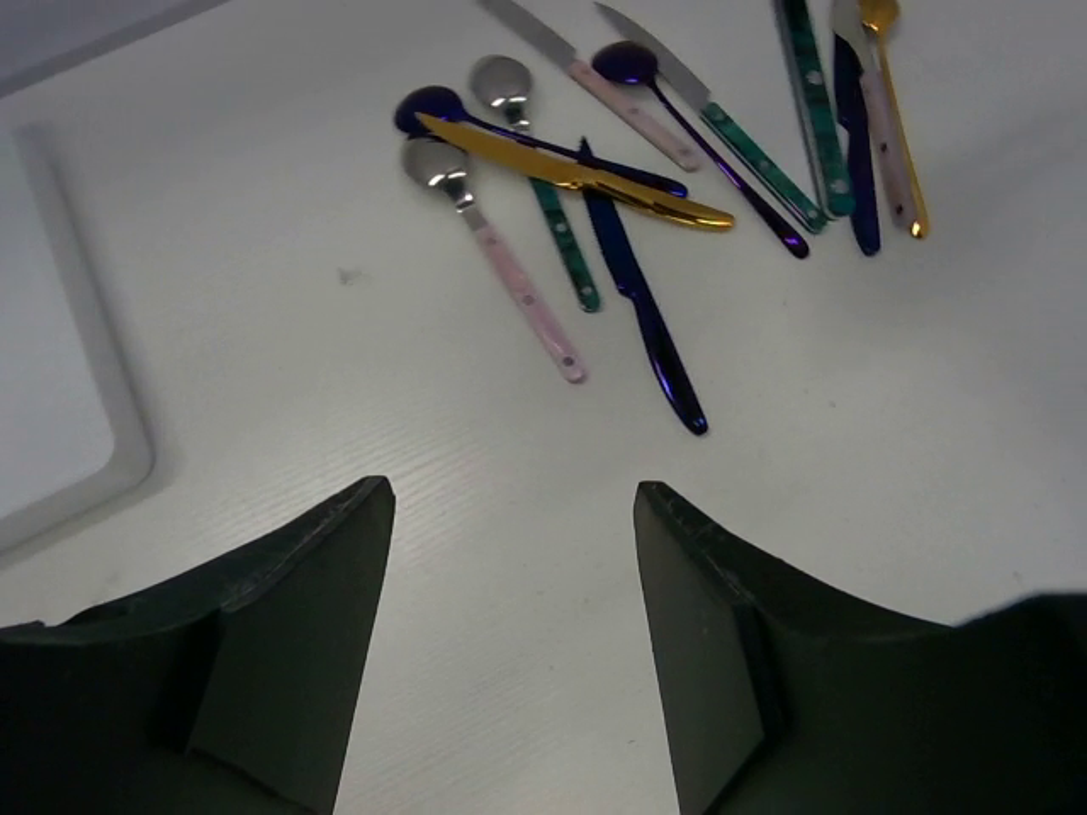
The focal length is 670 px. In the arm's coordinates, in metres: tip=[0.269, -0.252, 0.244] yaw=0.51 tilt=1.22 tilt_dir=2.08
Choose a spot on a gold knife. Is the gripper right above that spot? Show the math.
Gold knife: pixel (578, 168)
Going straight down, the gripper lands at: (532, 585)
Gap right in the image ~ 0.029 m
Gap up in the image ~ 0.257 m
Image right, in the arm's axes = (cos(yaw), sin(yaw)) = (cos(0.51), sin(0.51)) = (0.873, 0.488)
Image up, in the arm's axes = (-sin(yaw), cos(yaw)) = (-0.488, 0.873)
Move = gap right * image right + gap up * image up = 0.029 * (0.873, 0.488) + 0.257 * (-0.488, 0.873) = (-0.100, 0.239) m
Goal = tip + move = (0.269, -0.252) + (-0.100, 0.239) = (0.169, -0.013) m
Length of the move = sqrt((-0.100)**2 + 0.239**2) = 0.259 m
Lined up (within 0.02 m)? 0.259 >= 0.02, so no
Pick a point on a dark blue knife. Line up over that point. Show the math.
Dark blue knife: pixel (642, 306)
Going straight down, the gripper lands at: (532, 585)
Gap right in the image ~ 0.066 m
Gap up in the image ~ 0.163 m
Image right, in the arm's axes = (cos(yaw), sin(yaw)) = (cos(0.51), sin(0.51)) = (0.873, 0.488)
Image up, in the arm's axes = (-sin(yaw), cos(yaw)) = (-0.488, 0.873)
Move = gap right * image right + gap up * image up = 0.066 * (0.873, 0.488) + 0.163 * (-0.488, 0.873) = (-0.022, 0.175) m
Goal = tip + move = (0.269, -0.252) + (-0.022, 0.175) = (0.247, -0.077) m
Length of the move = sqrt((-0.022)**2 + 0.175**2) = 0.176 m
Lined up to begin with (within 0.02 m)? 0.176 >= 0.02, so no
